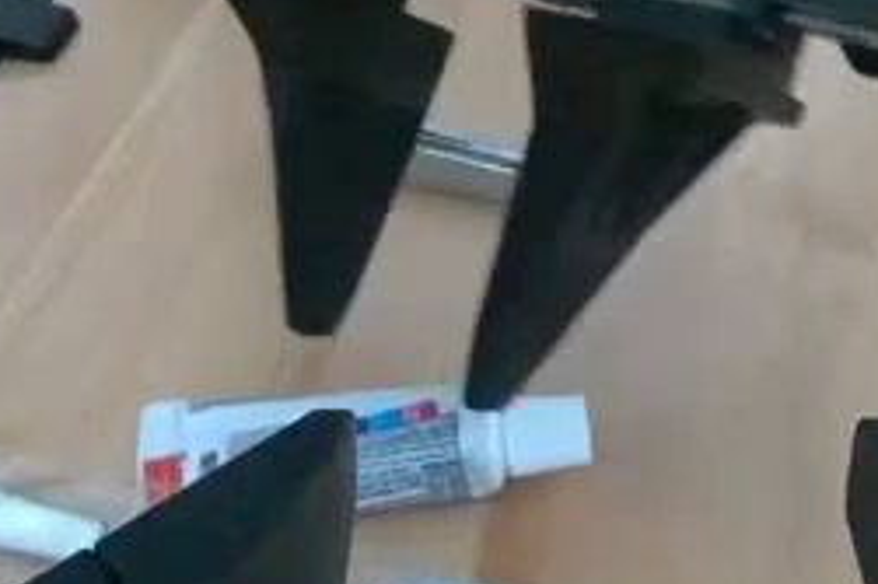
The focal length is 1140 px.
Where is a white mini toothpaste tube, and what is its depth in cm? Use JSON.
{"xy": [445, 452], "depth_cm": 23.9}
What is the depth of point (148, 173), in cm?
33.5
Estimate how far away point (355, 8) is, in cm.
22.9
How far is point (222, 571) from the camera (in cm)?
7.2
